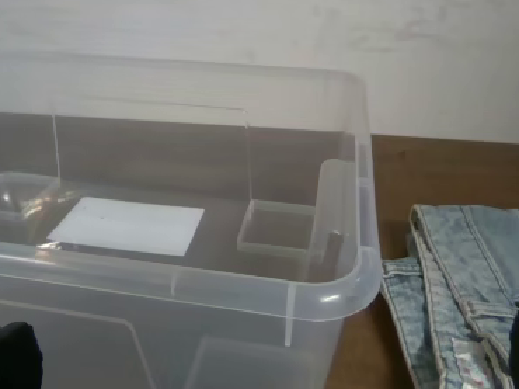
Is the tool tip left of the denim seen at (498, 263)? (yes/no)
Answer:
Yes.
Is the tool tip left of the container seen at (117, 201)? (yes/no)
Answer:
No.
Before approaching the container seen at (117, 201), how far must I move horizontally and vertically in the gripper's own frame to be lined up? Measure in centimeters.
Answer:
Move the gripper 13.8 cm to the left and 13.4 cm down.
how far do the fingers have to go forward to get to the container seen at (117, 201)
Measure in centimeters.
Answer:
Approximately 32.4 cm.
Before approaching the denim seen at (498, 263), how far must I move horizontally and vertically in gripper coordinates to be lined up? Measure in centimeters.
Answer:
To line the gripper up with the denim seen at (498, 263) in its own frame, it should move 17.7 cm to the right and 12.3 cm down.
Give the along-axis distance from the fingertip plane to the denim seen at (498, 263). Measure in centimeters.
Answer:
Close to 20.6 cm.
